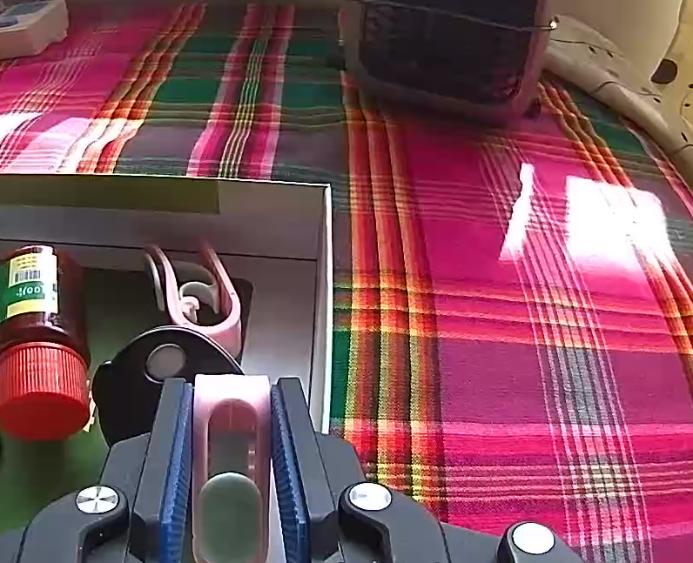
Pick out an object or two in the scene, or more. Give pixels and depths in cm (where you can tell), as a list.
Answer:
- black disc (164, 366)
- grey fan heater (448, 0): 25.4 cm

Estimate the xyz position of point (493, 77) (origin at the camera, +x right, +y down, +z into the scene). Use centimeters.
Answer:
(8.6, -11.0, 27.6)

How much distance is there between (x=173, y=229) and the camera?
0.611ft

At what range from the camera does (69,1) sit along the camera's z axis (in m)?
0.419

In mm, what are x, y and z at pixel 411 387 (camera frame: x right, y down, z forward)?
(22, 34, 172)

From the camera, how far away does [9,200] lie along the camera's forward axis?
0.175 m

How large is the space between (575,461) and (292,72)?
0.281 meters

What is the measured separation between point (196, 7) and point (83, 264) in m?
0.331

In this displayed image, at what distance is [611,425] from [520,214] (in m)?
0.112

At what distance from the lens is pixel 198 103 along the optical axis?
29.0cm

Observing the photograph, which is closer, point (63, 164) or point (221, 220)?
point (221, 220)

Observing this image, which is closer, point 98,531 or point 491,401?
point 98,531

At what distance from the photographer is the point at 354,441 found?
0.155 metres

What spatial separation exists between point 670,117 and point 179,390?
403mm

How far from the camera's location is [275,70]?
13.04 inches

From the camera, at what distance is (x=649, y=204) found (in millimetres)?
270

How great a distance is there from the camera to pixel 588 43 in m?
0.394

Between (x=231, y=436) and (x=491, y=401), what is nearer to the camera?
(x=231, y=436)
